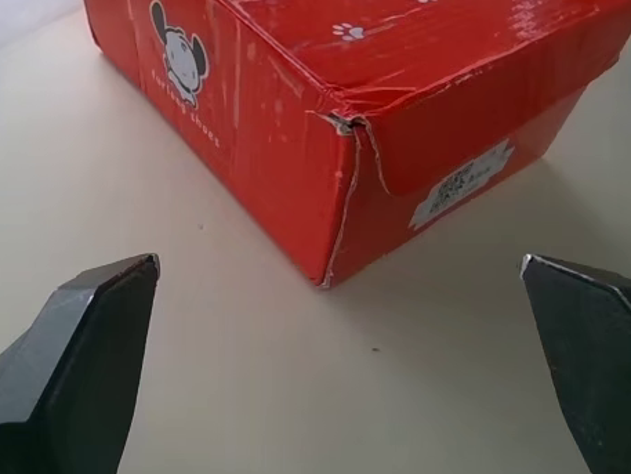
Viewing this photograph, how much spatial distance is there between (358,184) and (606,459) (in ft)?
0.267

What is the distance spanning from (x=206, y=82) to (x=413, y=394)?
0.115 metres

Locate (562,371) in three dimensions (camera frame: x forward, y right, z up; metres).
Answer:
(0.091, 0.041, -0.022)

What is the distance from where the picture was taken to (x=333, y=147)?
0.133 metres

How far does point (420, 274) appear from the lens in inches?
7.17

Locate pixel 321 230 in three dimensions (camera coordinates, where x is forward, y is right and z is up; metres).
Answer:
(0.155, 0.002, 0.002)

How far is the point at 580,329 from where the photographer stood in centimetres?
8.6

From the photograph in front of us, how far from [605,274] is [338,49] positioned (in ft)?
0.282

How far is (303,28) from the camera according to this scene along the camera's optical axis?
0.476ft

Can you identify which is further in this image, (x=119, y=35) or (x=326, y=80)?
(x=119, y=35)

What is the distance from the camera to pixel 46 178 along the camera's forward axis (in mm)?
192

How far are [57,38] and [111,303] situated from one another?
216mm

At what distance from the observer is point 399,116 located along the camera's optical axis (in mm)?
130

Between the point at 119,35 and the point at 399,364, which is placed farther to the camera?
the point at 119,35

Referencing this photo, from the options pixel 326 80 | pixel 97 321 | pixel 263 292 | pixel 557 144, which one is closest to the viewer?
pixel 97 321

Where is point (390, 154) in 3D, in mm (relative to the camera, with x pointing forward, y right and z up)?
(138, 19, 21)

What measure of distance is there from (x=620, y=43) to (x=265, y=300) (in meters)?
0.149

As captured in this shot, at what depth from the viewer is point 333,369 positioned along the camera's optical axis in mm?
158

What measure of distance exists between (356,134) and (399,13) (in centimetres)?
5.3

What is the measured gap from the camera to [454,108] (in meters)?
0.145

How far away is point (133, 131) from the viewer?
0.693ft

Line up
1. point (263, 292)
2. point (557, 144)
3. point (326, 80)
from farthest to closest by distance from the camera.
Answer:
point (557, 144) > point (263, 292) > point (326, 80)
